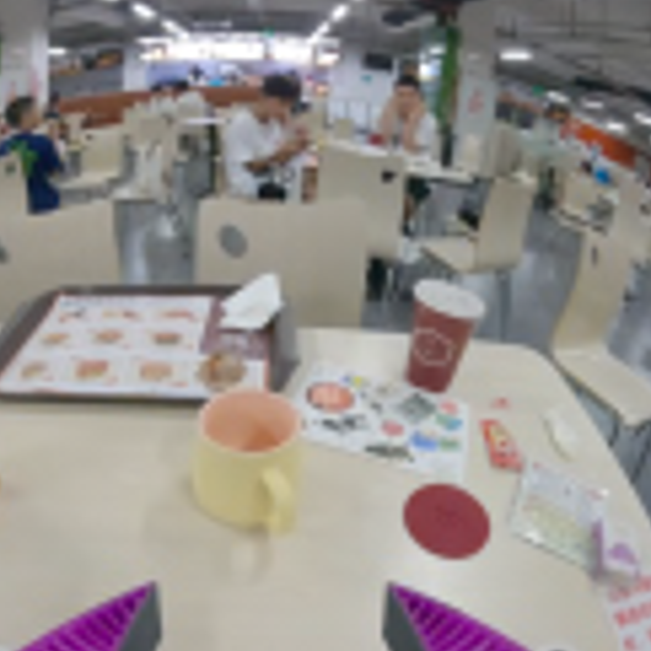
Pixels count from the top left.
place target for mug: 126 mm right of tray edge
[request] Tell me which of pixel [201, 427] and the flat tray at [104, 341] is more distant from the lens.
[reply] The flat tray at [104, 341].
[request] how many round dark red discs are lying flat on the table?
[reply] just one
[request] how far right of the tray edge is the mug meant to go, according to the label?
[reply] the label says 126 mm right of the tray edge.
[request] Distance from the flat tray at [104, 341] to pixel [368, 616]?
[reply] 492 mm.
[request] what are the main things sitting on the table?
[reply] tray, mug, paper cup, red disc, sticker sheet, small packets
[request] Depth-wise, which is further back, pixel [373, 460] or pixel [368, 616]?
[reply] Pixel [373, 460].
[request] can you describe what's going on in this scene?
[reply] it's a big indoor eating area with pale tables and chairs, and a few people sitting in the background. the table up close has some food-court-style clutter on it, and two purple gripper fingers poke in from the bottom edge.
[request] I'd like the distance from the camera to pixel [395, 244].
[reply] 1930 mm.
